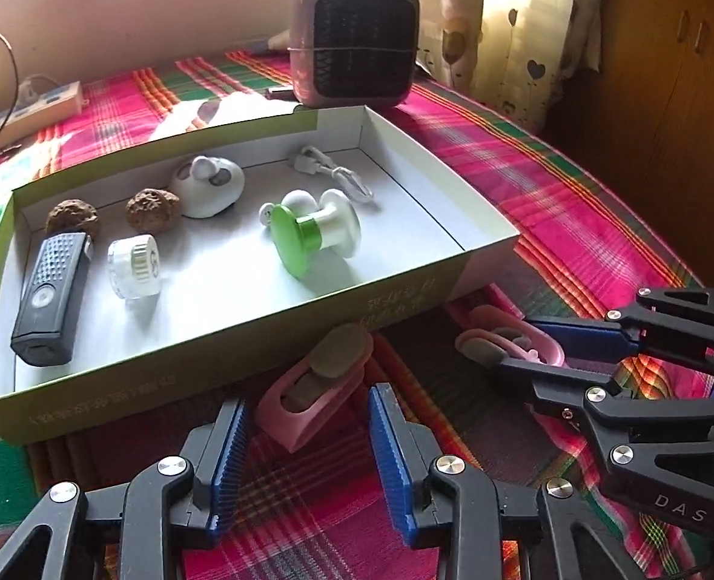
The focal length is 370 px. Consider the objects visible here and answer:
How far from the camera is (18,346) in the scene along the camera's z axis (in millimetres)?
100

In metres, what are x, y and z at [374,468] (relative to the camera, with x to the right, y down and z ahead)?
(0.008, 0.063, 0.122)

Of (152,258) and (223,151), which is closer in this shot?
(152,258)

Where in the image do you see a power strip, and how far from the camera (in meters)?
[6,137], 0.240 meters

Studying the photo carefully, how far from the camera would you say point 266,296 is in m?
0.162

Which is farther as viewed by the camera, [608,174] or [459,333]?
[608,174]

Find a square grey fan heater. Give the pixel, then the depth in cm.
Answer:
[355,48], 27.1 cm

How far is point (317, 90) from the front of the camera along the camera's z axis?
0.290 metres

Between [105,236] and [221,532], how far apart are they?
17.4cm

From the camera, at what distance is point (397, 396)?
0.468 feet

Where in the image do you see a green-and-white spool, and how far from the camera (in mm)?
(310, 233), 159 mm

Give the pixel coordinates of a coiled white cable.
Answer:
(337,177)

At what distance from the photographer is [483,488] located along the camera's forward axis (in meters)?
0.071

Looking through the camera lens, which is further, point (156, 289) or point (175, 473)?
point (156, 289)

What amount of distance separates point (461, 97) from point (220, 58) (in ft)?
1.113

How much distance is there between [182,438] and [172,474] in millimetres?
53

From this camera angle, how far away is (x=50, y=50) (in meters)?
0.304

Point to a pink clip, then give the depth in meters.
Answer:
(316, 384), 0.122 meters

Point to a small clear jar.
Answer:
(135,266)

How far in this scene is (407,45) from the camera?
282 millimetres

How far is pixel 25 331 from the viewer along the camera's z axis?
0.335 feet

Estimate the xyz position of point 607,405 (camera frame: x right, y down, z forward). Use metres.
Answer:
(0.086, 0.038, 0.101)

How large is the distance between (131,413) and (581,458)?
0.185m
